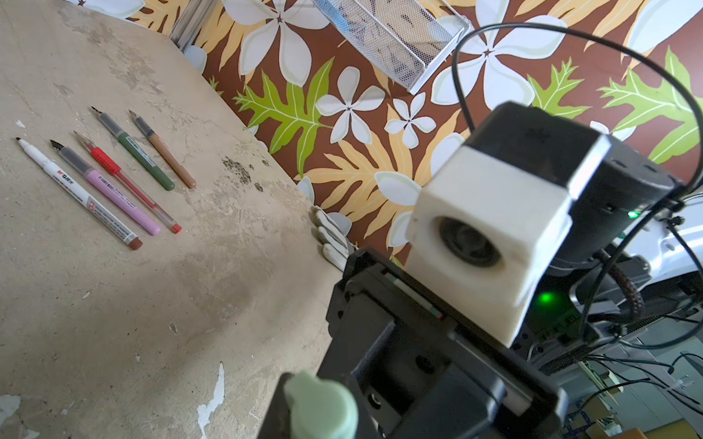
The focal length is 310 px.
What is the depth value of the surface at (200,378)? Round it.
25 cm
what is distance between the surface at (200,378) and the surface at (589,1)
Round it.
75 cm
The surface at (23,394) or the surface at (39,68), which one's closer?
The surface at (23,394)
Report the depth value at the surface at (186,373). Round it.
24 cm
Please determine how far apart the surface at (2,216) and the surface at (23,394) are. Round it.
12 cm
